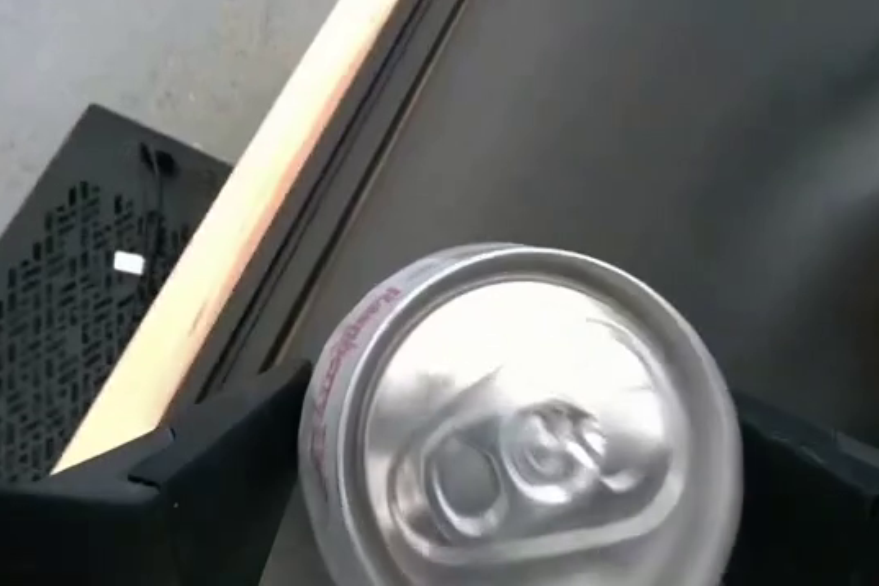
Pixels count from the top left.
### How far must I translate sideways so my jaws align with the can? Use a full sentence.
The left-right offset of the can with respect to the end effector is 2 mm to the right.

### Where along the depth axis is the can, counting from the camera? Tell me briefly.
The depth of the can is 71 mm.

